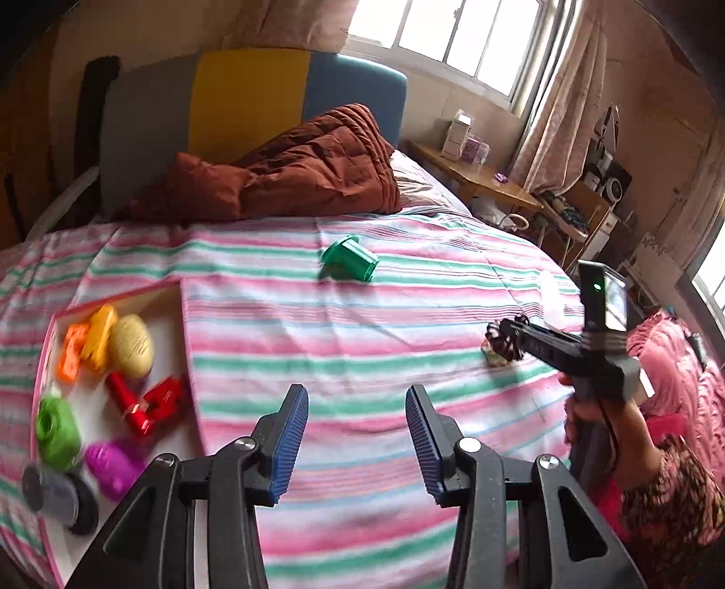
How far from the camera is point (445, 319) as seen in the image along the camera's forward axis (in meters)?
0.357

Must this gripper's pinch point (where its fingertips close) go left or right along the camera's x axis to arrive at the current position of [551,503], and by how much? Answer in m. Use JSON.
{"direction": "right", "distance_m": 0.049}

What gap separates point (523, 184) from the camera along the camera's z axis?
1.330 meters

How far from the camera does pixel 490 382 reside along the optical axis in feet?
0.974

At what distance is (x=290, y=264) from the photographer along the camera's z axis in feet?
1.165

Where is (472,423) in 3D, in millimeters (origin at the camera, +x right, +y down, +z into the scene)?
(120, 110, 253)

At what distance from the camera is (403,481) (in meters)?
0.199

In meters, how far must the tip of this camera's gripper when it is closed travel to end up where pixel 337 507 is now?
0.117

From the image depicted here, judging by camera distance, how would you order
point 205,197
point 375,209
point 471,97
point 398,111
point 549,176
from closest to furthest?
point 205,197 < point 375,209 < point 398,111 < point 471,97 < point 549,176

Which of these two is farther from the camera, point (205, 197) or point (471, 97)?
point (471, 97)

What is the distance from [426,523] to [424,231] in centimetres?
47.5

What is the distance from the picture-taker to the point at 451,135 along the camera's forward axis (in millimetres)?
942

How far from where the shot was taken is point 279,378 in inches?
9.49

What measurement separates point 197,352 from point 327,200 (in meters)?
0.324

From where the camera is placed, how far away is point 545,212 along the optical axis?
1.354m

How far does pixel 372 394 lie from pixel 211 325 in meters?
0.175

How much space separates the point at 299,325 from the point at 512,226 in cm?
115.1

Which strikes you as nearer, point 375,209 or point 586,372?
point 586,372

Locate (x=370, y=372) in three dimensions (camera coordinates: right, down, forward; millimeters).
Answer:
(14, 56, 272)

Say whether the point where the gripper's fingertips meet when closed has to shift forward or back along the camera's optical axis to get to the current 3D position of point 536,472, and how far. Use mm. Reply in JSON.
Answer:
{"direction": "back", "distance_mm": 73}

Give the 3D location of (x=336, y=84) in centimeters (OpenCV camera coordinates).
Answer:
(-6.7, -78.0, 69.1)

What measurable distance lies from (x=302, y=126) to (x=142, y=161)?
1.970ft

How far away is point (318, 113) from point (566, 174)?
1.543 m

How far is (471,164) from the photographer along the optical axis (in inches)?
44.65

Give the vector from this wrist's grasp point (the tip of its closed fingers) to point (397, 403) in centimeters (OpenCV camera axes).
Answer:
(3.9, 4.8, 12.3)

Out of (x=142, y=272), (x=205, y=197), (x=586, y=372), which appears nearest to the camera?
(x=586, y=372)

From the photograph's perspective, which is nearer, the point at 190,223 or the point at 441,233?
the point at 190,223
